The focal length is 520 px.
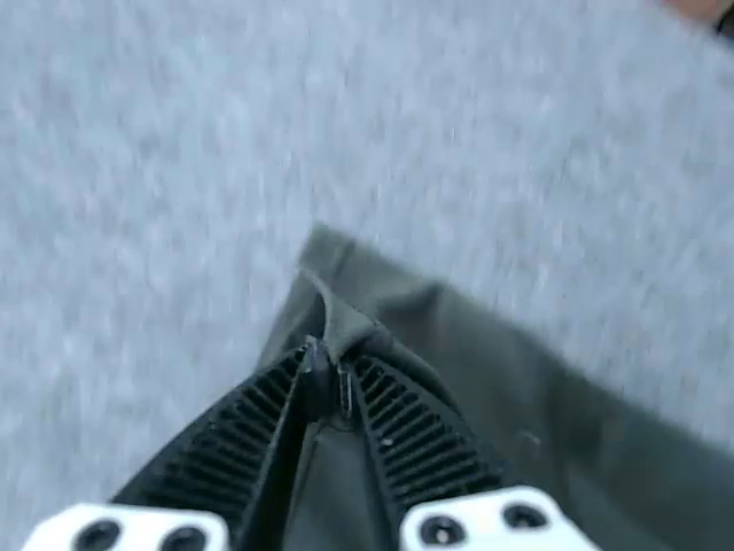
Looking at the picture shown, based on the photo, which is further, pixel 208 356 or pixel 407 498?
pixel 208 356

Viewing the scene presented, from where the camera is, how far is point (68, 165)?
0.25m

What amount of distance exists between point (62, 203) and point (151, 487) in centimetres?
20.5

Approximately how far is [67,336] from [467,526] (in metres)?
0.21

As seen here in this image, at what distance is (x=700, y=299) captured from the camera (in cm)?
23.4

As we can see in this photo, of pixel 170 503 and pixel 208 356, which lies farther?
pixel 208 356

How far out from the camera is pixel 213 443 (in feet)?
0.30

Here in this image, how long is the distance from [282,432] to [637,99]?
25.5 centimetres

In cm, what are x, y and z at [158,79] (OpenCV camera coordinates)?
(-9.8, -9.6, 26.5)

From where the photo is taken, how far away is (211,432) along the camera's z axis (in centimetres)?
9.4

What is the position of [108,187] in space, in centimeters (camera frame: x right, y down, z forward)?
(-11.5, -3.8, 24.7)

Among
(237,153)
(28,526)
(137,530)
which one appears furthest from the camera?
(237,153)

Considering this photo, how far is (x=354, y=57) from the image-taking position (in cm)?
26.9

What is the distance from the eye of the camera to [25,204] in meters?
0.24

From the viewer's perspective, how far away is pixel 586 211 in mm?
246

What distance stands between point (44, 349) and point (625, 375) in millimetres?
249

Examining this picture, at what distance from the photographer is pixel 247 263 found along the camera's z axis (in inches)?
9.29

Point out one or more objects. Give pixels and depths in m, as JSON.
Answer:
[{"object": "shirt", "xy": [482, 392], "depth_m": 0.209}]
